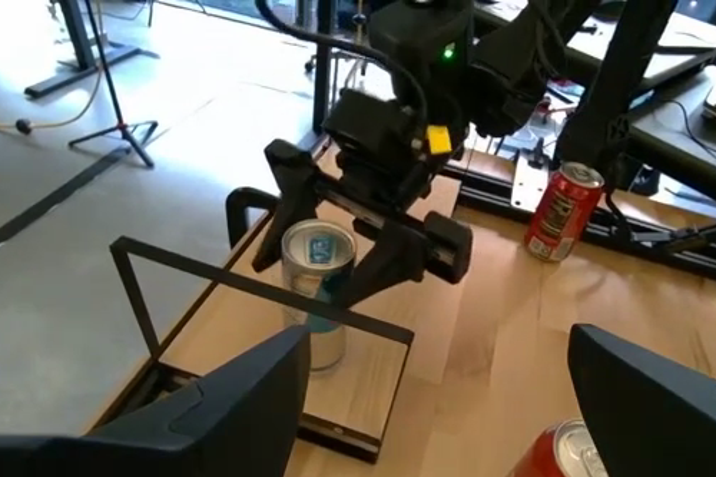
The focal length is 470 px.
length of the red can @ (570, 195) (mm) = 129
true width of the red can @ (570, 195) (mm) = 62
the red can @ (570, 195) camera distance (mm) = 560
